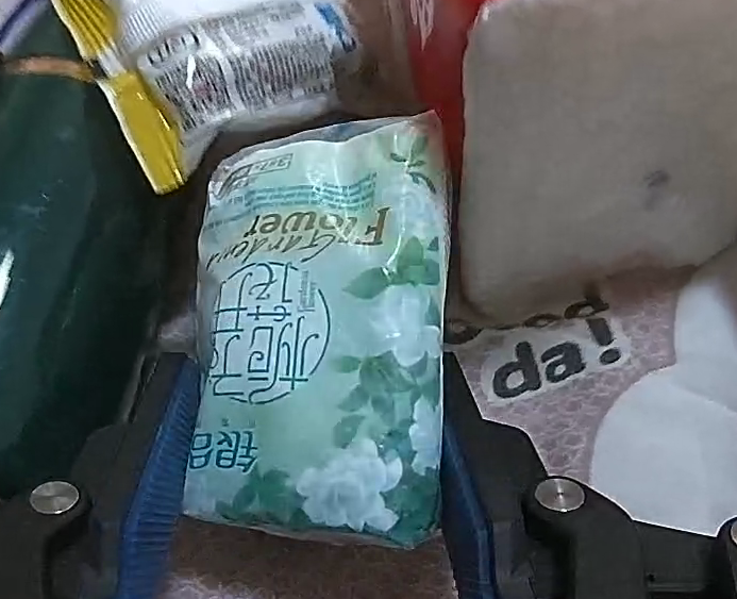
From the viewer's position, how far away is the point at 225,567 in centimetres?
13.7

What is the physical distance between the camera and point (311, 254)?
10.8 centimetres

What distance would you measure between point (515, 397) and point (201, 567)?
81 millimetres

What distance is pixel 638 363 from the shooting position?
14.6 cm

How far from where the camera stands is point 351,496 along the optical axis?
95mm

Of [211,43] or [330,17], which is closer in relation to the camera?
[211,43]

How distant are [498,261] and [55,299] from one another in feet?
0.31

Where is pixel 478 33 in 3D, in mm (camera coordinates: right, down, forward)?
(18, -41, 95)

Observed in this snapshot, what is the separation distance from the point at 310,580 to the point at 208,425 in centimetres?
5.1

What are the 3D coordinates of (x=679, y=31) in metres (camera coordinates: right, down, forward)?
(0.055, -0.044, 0.097)

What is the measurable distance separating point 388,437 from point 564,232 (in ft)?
0.22

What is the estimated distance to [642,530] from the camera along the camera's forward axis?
0.256 feet

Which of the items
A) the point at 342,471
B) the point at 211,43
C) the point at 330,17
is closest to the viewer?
the point at 342,471

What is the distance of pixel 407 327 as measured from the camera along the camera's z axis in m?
0.10

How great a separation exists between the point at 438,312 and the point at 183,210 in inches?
3.24

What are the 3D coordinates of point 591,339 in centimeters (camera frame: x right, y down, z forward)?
(5.3, 1.1, 15.0)

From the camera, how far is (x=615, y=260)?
152 mm

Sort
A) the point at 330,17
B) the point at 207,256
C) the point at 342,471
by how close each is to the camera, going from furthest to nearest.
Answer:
the point at 330,17, the point at 207,256, the point at 342,471

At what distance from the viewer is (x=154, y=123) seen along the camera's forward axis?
13.3cm

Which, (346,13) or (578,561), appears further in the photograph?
(346,13)

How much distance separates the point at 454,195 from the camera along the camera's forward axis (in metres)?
0.13

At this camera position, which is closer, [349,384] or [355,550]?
[349,384]
